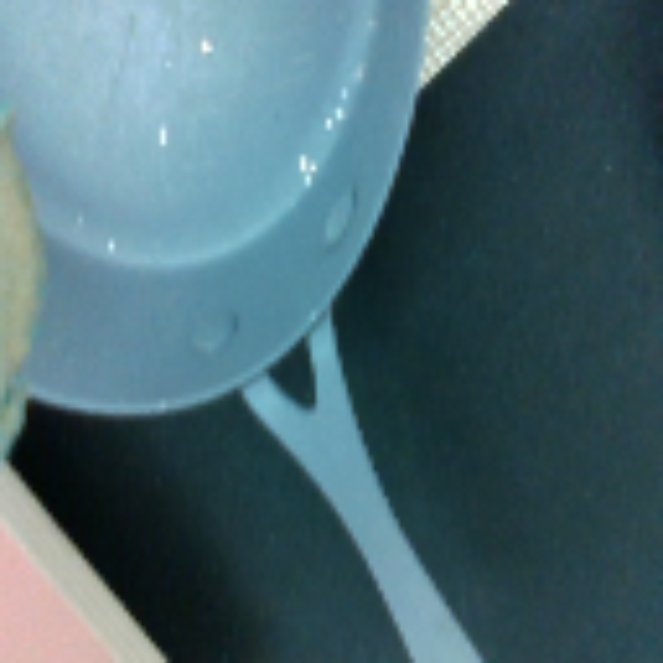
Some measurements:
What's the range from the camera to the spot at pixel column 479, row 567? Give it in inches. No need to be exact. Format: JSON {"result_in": 8}
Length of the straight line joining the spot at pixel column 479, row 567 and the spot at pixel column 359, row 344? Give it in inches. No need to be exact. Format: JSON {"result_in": 3}
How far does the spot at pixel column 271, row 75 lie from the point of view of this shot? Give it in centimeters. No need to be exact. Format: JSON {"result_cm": 14}
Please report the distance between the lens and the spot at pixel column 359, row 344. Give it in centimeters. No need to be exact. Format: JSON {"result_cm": 17}
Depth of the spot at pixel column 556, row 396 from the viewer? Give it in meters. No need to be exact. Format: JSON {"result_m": 0.17}
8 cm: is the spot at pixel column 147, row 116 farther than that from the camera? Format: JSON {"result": true}
